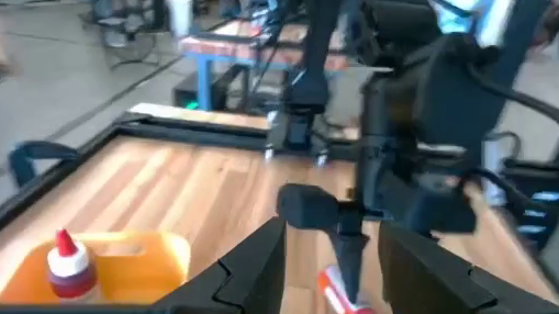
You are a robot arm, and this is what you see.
Prompt: State the distance between the gripper fingertips and the orange tray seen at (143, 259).
Response: Approximately 318 mm.

Prompt: Is the red-capped bottle seen at (69, 260) less than 100 mm away from the gripper tips or not?
Response: No.

